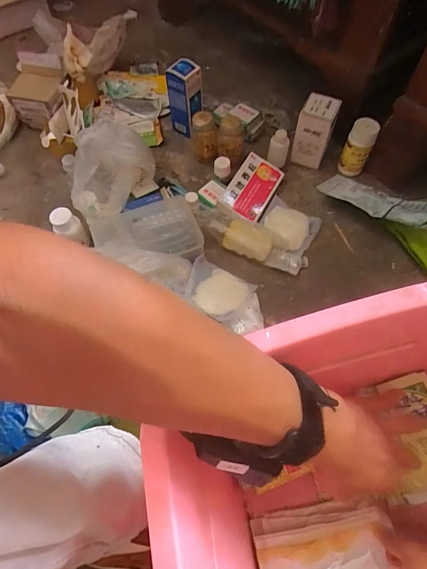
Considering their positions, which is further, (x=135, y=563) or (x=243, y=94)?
(x=243, y=94)

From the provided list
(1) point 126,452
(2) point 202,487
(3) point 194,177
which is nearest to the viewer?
(2) point 202,487

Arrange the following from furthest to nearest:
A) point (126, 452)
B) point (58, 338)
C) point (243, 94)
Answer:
1. point (243, 94)
2. point (126, 452)
3. point (58, 338)

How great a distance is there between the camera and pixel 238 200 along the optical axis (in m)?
0.637

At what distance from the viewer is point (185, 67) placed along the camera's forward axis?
64.3 cm

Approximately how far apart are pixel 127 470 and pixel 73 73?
75.8 cm

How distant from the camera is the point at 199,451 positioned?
250mm

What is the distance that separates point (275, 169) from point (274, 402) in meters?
0.560

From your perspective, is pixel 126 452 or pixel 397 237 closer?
pixel 126 452

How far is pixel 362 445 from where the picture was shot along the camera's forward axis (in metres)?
0.270

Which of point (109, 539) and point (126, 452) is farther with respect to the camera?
point (126, 452)

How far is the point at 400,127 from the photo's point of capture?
0.575m

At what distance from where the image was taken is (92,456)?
1.067 feet

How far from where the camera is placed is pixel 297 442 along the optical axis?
225 millimetres

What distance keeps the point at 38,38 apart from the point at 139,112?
0.381 metres

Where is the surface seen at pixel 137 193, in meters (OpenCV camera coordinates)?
(-0.146, -0.175, 0.658)

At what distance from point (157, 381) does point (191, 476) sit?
145 millimetres

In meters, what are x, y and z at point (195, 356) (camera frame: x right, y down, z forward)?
(-0.009, 0.035, 0.166)

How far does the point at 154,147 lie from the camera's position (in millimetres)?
732

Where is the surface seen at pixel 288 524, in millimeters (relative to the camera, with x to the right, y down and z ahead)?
(84, 270, 386)

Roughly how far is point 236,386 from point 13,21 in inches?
45.26

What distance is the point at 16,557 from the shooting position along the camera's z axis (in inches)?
8.65

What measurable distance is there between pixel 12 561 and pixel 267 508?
29.0cm
